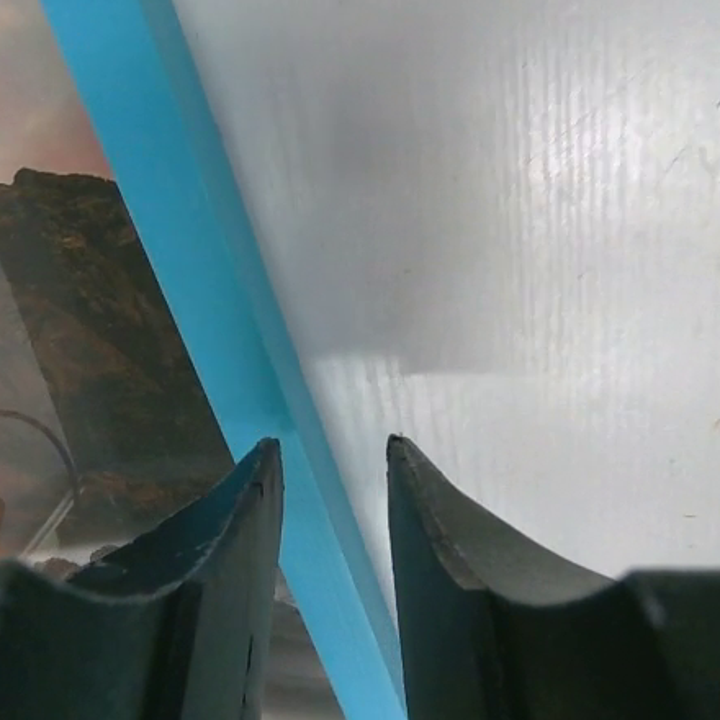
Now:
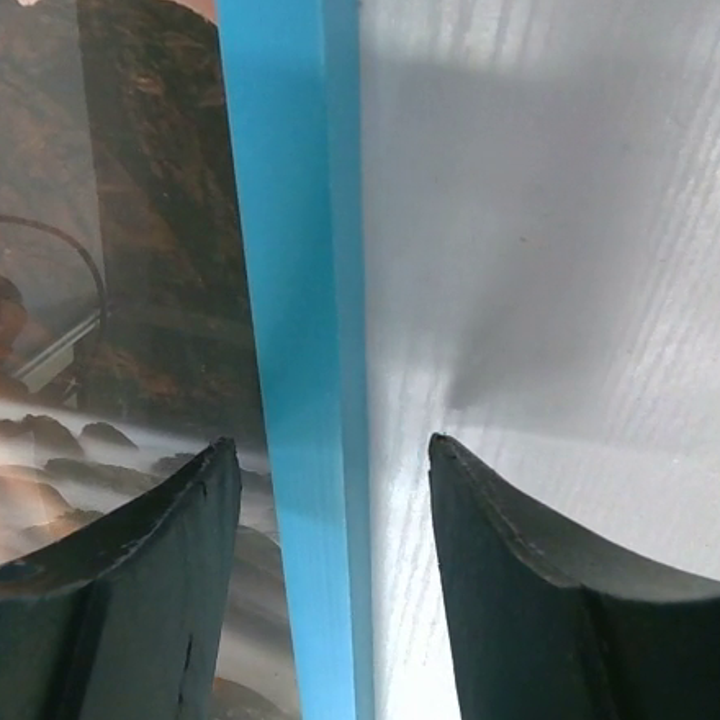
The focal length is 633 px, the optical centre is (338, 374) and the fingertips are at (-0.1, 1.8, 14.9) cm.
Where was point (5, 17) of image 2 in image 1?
out of view
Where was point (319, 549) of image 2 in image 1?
[326, 583]
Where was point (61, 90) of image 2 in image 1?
[2, 268]
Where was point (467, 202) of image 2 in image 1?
[353, 255]
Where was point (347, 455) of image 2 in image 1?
[326, 492]
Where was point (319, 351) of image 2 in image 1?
[274, 408]
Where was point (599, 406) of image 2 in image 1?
[518, 384]
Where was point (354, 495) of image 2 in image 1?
[339, 517]
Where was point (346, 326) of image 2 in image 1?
[289, 379]
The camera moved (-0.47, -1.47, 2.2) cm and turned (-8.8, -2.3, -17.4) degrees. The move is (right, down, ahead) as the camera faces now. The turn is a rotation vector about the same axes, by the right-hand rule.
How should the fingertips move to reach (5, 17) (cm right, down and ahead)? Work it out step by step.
Same point in image 1: out of view, so can't triangulate
Estimated depth: about 13.9 cm
Right of the camera = (x - centre x) * depth / focal length = (5 - 338) * 13.9 / 633 = -7.3 cm
Down from the camera = (y - centre y) * depth / focal length = (17 - 374) * 13.9 / 633 = -7.8 cm
Offset = (right, down, depth) - fingertips = (-7.3, -7.8, 13.9) - (-0.1, 1.8, 14.9) = (-7.2, -9.6, -1.0) cm
If I closed now, would that point be between the fingertips? no
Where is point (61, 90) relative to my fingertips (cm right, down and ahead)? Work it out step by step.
Same point in image 1: (2, 268)
Lens distortion: small, but the point shifts too little to triangulate reliably
Estimated depth: about 14.5 cm
Right of the camera = (x - centre x) * depth / focal length = (61 - 338) * 14.5 / 633 = -6.3 cm
Down from the camera = (y - centre y) * depth / focal length = (90 - 374) * 14.5 / 633 = -6.5 cm
Offset = (right, down, depth) - fingertips = (-6.3, -6.5, 14.5) - (-0.1, 1.8, 14.9) = (-6.2, -8.3, -0.4) cm
If I closed now, would that point be between the fingertips? no
